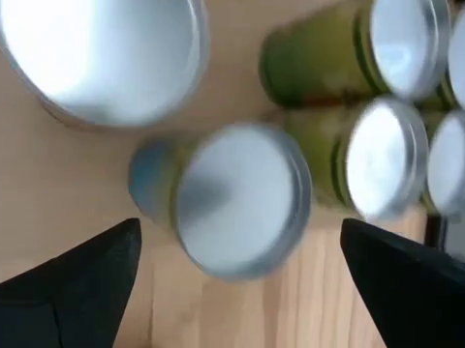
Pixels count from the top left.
> Let me know the depth of the blue-sided can at (233, 197). Answer in centimeters.
About 14.1 centimeters
